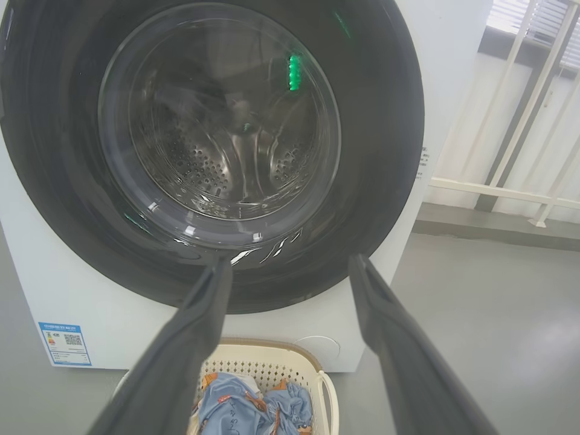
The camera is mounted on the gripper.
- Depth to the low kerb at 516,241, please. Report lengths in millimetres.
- about 1444 mm
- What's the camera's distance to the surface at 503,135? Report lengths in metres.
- about 1.397 m
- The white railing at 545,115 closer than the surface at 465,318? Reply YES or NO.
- NO
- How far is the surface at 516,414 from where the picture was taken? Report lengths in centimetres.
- about 59.7 cm
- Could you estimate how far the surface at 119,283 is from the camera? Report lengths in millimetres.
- about 421 mm
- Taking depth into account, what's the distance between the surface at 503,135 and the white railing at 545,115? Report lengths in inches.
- about 7.8 in
